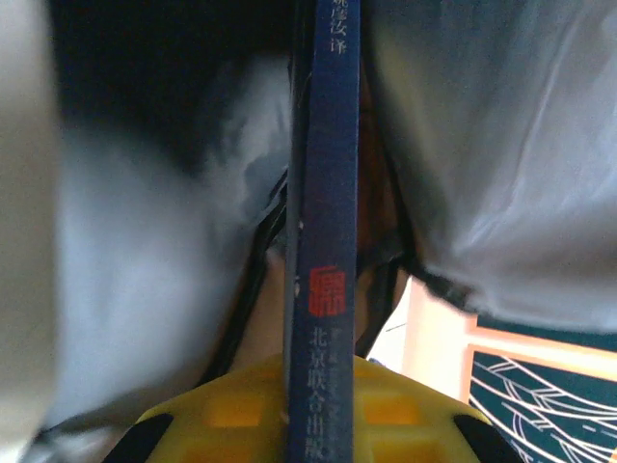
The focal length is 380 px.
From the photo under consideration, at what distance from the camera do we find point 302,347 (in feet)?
0.18

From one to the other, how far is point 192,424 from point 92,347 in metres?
0.12

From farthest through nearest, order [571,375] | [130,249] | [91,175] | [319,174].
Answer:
1. [571,375]
2. [130,249]
3. [91,175]
4. [319,174]

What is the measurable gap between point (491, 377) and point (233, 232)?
60.4 cm

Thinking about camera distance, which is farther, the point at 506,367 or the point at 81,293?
the point at 506,367

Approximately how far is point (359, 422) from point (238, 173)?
181mm

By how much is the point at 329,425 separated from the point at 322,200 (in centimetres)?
3.3

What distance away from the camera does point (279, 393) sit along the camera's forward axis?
0.07 metres

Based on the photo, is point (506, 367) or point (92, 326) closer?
point (92, 326)

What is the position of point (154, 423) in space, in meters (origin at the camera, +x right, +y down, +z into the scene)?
(-0.025, 0.031, 0.062)

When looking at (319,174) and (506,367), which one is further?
(506,367)

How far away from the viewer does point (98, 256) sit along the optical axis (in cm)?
15.9

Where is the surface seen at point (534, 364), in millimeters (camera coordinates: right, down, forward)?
(375, 215, 622)

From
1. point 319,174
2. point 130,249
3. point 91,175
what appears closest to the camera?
point 319,174

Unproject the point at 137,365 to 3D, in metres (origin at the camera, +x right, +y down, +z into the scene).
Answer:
(-0.082, 0.063, 0.183)

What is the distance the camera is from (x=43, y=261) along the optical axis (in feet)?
0.46

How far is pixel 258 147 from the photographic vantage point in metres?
0.23

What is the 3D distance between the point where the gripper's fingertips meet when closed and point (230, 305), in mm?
154

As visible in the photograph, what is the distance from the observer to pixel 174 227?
0.19 meters

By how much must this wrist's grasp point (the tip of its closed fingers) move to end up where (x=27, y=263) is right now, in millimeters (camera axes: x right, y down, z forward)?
(-102, -23, 42)

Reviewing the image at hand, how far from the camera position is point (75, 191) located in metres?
0.14

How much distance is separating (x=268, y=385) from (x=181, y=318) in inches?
5.65

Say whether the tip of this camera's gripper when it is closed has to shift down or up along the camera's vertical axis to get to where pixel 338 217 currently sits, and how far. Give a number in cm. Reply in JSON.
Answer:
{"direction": "up", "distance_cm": 3.7}

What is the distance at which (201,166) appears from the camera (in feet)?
0.64

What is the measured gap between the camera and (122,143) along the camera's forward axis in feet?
0.51

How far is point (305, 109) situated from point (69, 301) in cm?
13.7

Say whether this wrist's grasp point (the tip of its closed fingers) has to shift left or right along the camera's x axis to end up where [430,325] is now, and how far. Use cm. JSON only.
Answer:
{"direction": "right", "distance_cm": 22.6}
